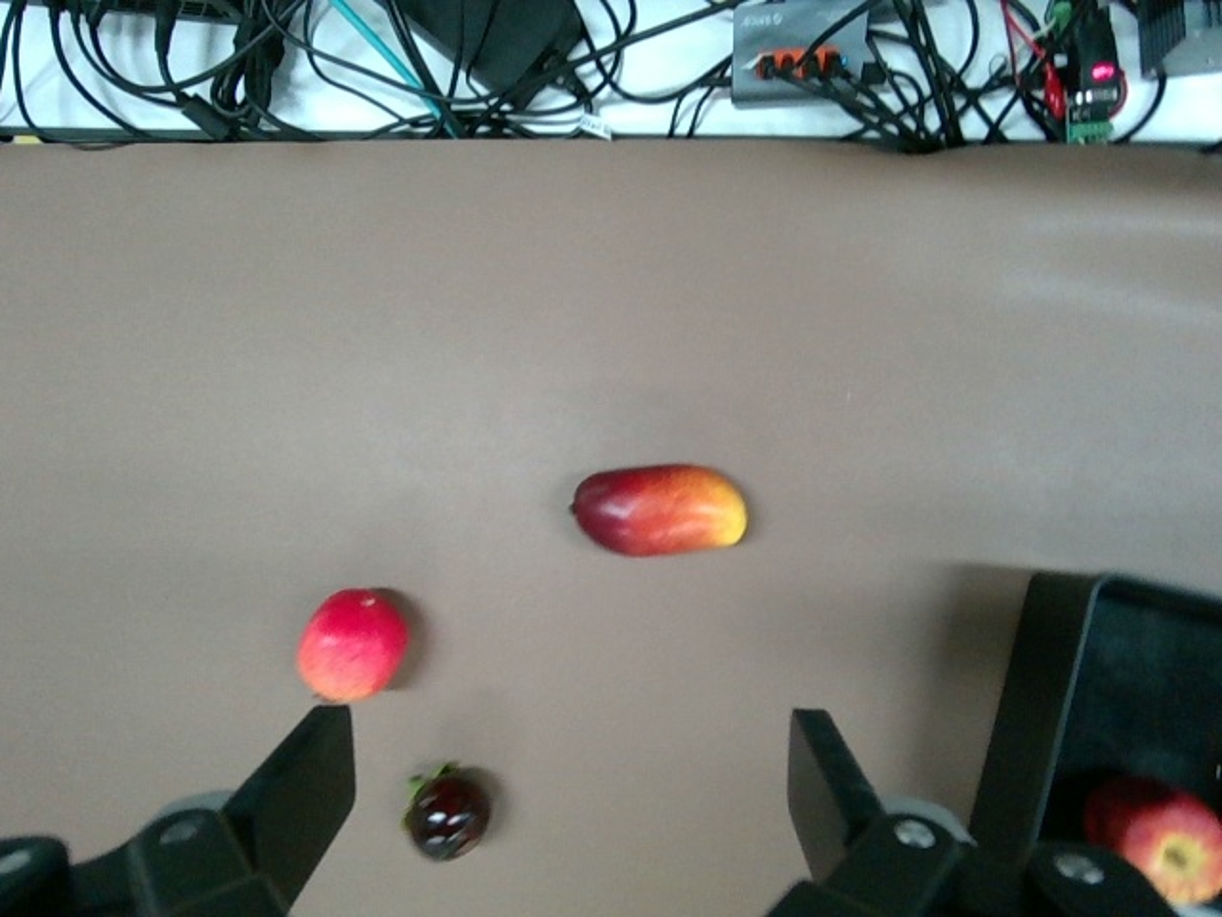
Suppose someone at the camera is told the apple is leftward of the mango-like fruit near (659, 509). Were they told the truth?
No.
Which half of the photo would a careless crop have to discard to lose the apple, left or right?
Right.
